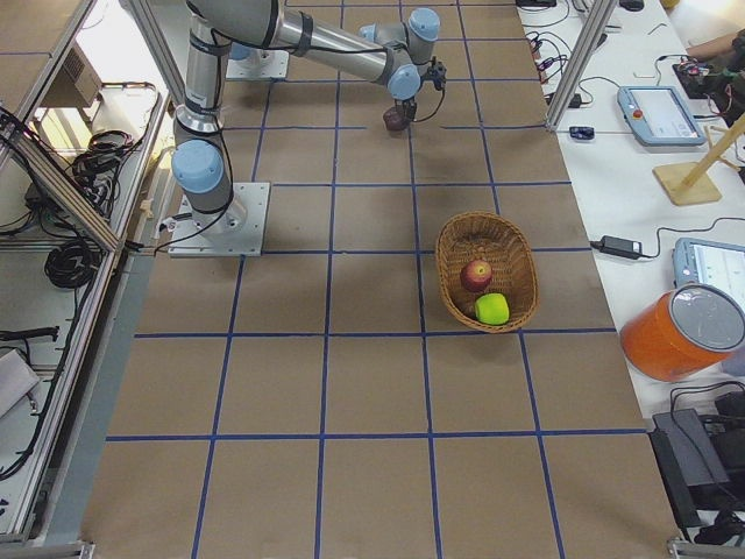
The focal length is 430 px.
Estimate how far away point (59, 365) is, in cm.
170.0
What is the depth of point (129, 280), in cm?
206.7
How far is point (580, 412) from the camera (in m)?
0.966
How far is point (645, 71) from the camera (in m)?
1.681
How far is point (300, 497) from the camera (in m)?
0.889
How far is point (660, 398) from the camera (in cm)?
105.5
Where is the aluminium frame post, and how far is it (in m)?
(596, 25), 1.102 m
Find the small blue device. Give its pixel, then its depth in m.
(575, 132), 1.494 m
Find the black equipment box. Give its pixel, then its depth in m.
(701, 459), 0.901 m
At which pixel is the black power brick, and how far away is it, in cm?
(608, 243), 126.1 cm
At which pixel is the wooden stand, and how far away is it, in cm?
(686, 183), 137.0 cm
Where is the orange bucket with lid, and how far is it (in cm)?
(686, 330), 92.1 cm
